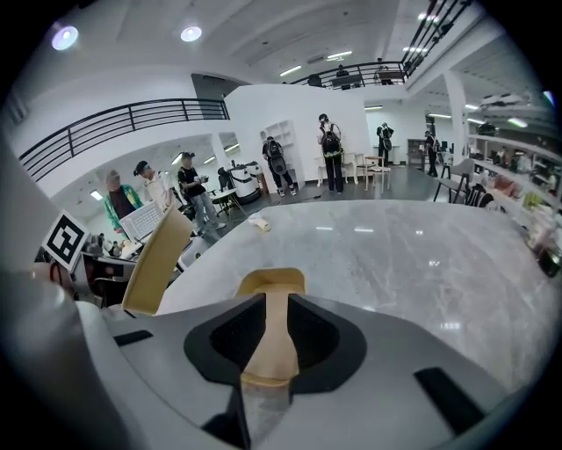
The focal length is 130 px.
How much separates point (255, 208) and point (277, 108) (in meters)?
2.87

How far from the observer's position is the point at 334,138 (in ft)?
7.71

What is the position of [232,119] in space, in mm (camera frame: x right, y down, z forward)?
(-1503, -3589, 3521)

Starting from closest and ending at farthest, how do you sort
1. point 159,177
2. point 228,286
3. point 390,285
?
point 390,285, point 228,286, point 159,177

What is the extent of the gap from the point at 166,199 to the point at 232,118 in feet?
12.60

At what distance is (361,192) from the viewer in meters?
2.34

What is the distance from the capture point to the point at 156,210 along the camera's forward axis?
1.07 m

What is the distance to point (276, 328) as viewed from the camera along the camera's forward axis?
0.17 metres

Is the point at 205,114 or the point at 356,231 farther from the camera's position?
the point at 205,114

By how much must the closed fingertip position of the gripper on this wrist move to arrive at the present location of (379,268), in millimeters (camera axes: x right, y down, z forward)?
(195, 21, 97)

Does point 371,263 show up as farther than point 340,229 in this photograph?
No

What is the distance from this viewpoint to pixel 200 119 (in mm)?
2892

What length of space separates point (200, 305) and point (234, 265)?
0.423 ft

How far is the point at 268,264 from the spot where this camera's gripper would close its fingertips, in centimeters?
20.3

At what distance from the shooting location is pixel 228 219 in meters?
2.99

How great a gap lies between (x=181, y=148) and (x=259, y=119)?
2.64 m

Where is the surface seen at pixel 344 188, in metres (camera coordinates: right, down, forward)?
(1.523, -0.913, 2.759)

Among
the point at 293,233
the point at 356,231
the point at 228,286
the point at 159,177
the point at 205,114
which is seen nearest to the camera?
the point at 228,286

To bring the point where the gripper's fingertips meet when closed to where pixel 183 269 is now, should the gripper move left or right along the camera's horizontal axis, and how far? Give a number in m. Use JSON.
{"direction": "left", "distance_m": 0.786}

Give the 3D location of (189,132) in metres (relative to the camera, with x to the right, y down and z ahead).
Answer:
(-2.319, -2.525, 2.625)

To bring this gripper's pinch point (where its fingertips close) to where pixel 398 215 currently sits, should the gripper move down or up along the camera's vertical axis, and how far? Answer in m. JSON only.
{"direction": "up", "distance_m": 0.091}

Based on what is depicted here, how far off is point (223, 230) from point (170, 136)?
8.911ft

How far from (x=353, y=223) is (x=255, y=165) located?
4.10 meters

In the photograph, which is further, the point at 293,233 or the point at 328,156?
the point at 328,156

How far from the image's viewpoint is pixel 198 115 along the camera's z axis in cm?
284.3

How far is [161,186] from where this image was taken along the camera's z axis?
136.1 cm

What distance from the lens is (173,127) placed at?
7.380 ft
